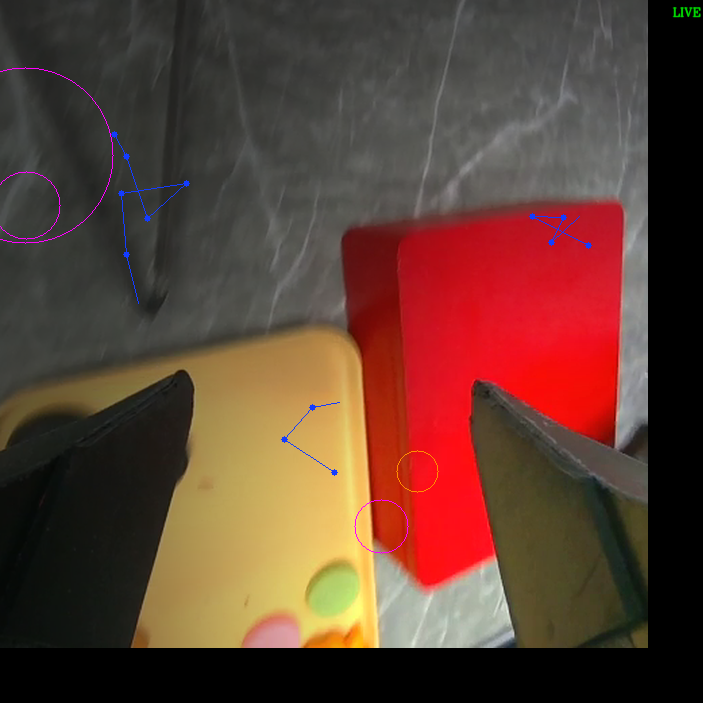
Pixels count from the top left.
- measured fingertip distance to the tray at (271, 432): 21 centimetres
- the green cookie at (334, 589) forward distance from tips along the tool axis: 2 centimetres
